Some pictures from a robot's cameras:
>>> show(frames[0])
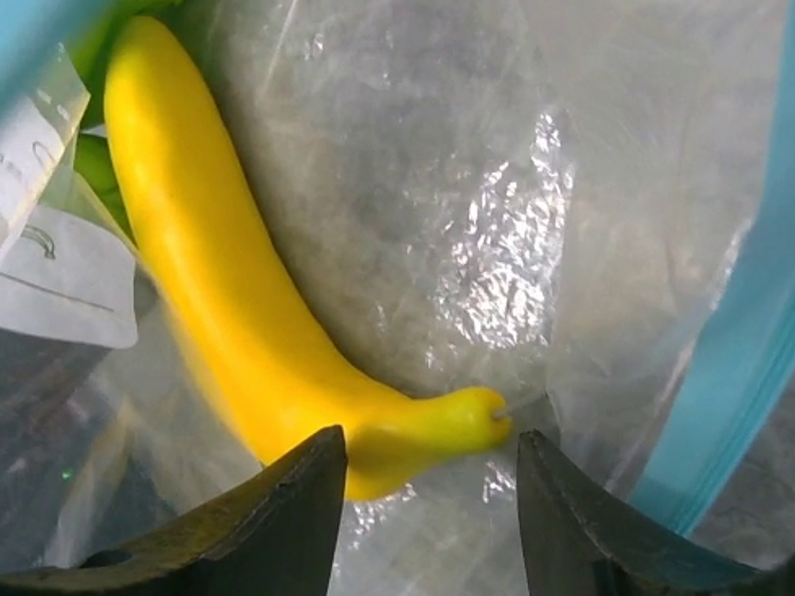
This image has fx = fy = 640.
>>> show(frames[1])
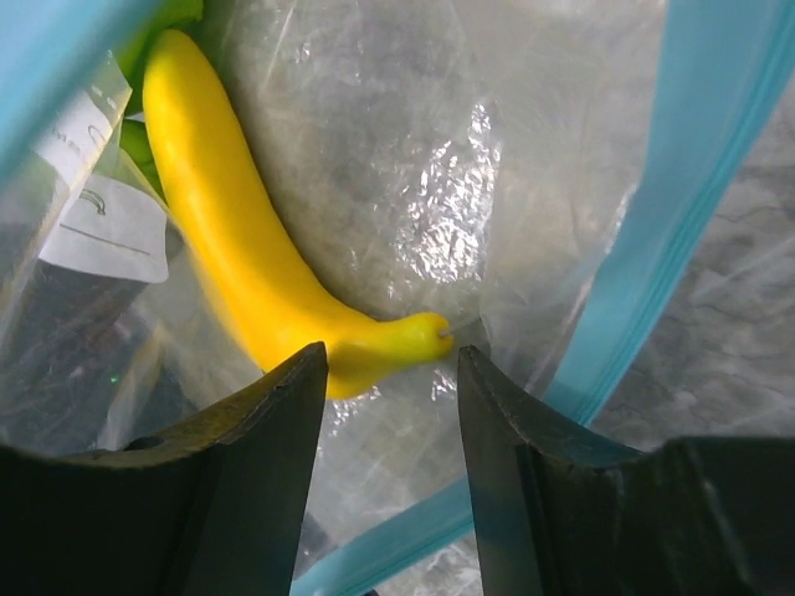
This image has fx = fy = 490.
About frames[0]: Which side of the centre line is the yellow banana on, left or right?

Left

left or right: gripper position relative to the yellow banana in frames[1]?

Right

